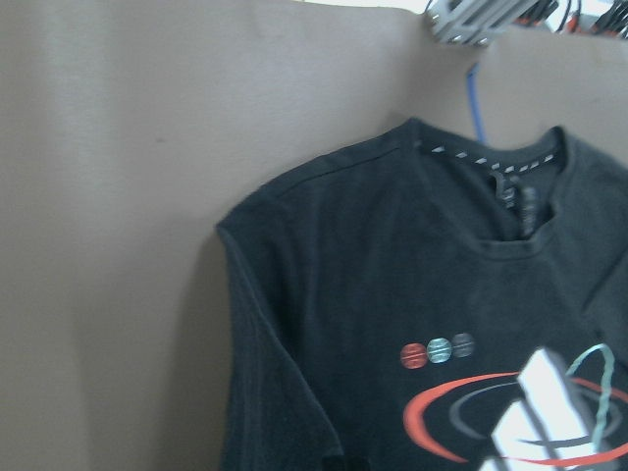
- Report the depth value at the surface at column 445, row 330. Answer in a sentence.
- Measured from the camera, the surface at column 445, row 330 is 13.9 inches away.
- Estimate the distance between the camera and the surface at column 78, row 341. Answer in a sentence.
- The surface at column 78, row 341 is at a depth of 10.0 inches.
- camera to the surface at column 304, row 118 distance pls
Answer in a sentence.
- The camera sees the surface at column 304, row 118 at a depth of 13.6 inches.
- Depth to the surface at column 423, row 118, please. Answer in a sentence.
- The range from the camera to the surface at column 423, row 118 is 15.5 inches.
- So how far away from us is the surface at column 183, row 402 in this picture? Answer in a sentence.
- The surface at column 183, row 402 appears at a camera distance of 10.6 inches.
